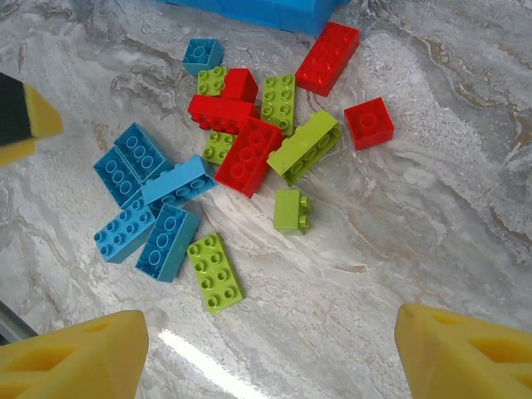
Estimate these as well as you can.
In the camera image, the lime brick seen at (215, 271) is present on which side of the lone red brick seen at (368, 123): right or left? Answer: left
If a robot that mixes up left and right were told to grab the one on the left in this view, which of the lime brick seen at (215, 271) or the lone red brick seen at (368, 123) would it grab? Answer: the lone red brick
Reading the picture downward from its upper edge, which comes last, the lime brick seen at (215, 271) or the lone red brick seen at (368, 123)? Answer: the lime brick
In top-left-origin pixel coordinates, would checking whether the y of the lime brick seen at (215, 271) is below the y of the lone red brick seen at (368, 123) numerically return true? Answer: no
